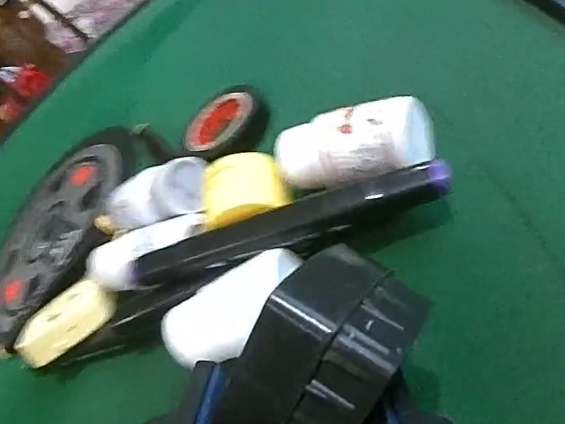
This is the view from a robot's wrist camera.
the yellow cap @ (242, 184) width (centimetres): 4.2
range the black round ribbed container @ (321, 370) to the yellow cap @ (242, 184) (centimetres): 14.8
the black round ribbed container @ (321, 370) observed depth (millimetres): 87
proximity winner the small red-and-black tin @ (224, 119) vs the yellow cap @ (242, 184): yellow cap
